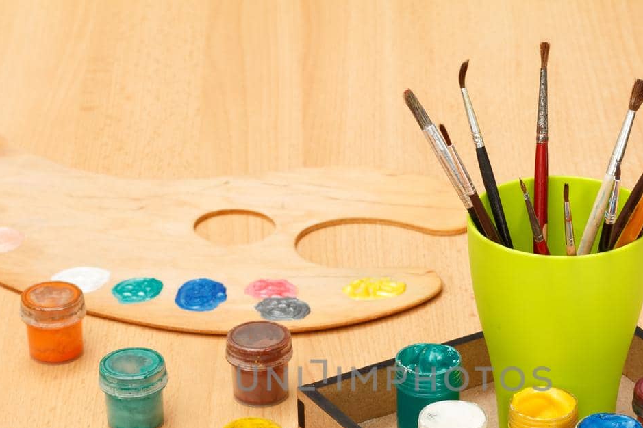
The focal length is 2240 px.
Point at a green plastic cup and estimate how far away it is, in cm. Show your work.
Pixel: (557, 303)
Opposite edges: (548, 180), (579, 415)
Size in the image = √((579 - 548)² + (415 - 180)²) = 237 px
Real size ≈ 12.0 cm
Depth = focal length × real size / size in the image = 2240 × 12.0 / 237 = 113.4 cm
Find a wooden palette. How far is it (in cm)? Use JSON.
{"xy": [170, 233], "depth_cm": 141.0}
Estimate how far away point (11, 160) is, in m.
1.519
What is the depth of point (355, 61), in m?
1.666
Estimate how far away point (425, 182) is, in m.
1.481
